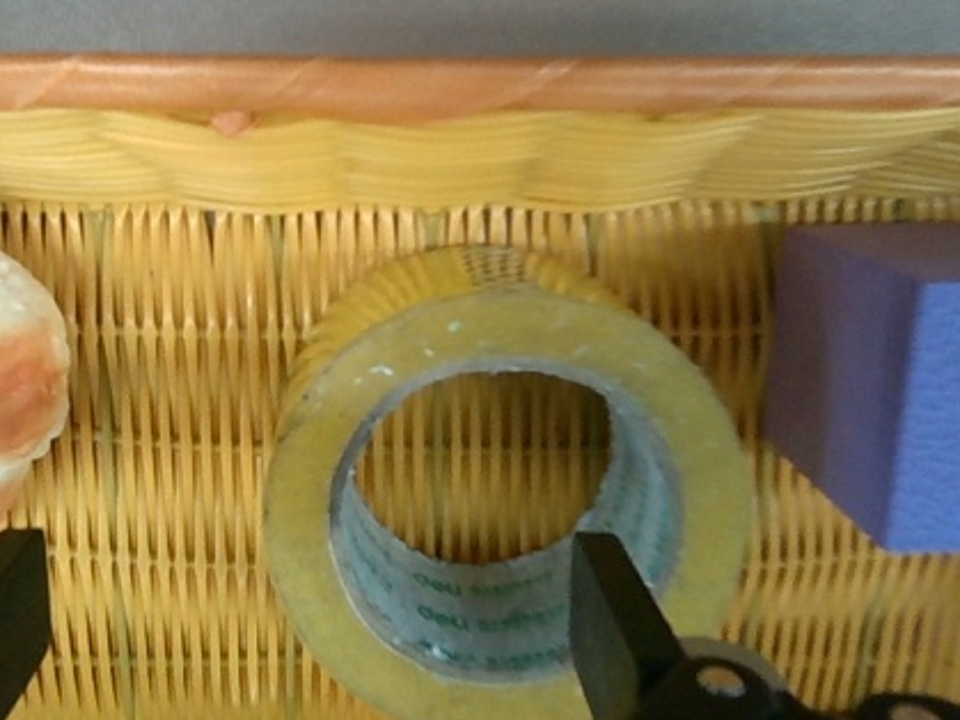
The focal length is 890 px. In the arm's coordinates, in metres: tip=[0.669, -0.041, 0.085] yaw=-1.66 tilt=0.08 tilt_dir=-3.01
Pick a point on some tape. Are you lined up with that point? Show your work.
Tape: pixel (445, 645)
Where the gripper would land: (315, 502)
Error right in the picture ≈ 0.030 m
Error up in the picture ≈ -0.044 m
Picture right, in the arm's axes = (cos(yaw), sin(yaw)) = (cos(-1.66), sin(-1.66)) = (-0.089, -0.996)
Picture up, in the arm's axes = (-sin(yaw), cos(yaw)) = (0.996, -0.089)
Move = error right · picture right + error up · picture up = 0.030 · (-0.089, -0.996) + (-0.044) · (0.996, -0.089) = (-0.046, -0.026) m
Target = tip + move = (0.669, -0.041) + (-0.046, -0.026) = (0.623, -0.067) m
Length of the move = √((-0.046)² + (-0.026)²) = 0.053 m
Lined up (within 0.02 m)? 0.053 ≥ 0.02, so no
